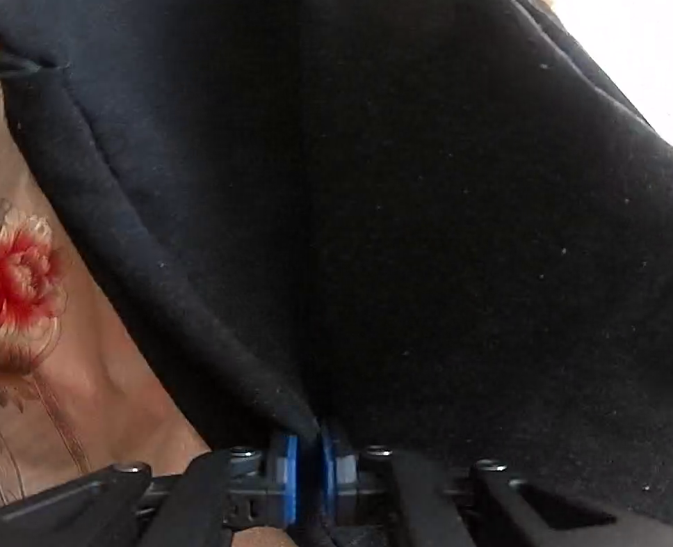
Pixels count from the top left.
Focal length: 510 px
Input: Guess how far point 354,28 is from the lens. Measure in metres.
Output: 0.139
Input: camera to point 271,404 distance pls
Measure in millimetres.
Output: 141
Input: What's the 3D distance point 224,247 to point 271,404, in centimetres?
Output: 5.0
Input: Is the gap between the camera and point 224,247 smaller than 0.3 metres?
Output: Yes.
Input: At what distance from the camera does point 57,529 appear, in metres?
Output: 0.062
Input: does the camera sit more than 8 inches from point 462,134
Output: No.
